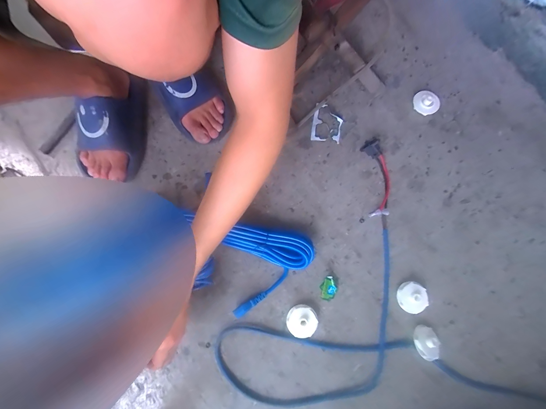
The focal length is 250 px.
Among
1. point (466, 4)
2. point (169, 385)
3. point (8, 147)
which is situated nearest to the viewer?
point (169, 385)

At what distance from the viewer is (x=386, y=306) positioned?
468 millimetres

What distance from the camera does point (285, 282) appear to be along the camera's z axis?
478 mm

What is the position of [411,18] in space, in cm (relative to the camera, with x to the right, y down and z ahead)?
(34.4, -46.1, 61.3)

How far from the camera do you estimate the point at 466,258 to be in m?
0.49

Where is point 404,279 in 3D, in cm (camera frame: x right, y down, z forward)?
(25.4, 14.4, 47.8)

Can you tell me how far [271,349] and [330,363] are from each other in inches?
4.29

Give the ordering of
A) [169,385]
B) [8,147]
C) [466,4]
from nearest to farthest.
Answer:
1. [169,385]
2. [8,147]
3. [466,4]

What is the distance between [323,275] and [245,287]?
0.15 m

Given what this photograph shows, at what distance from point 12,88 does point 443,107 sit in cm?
75.7

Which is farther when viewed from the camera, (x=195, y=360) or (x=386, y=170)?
(x=386, y=170)

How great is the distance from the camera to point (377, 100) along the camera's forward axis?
0.56 metres

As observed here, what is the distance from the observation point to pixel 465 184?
0.52 metres

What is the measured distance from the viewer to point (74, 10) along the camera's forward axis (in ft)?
0.43

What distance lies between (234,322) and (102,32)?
441mm

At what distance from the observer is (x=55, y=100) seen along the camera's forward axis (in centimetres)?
52.9

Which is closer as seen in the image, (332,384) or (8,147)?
(332,384)

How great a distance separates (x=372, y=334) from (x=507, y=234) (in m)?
0.35

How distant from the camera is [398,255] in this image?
489 mm

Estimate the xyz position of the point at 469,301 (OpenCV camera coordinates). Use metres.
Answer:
(0.377, 0.186, 0.473)

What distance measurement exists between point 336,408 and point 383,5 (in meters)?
0.83

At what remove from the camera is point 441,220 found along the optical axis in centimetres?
50.5
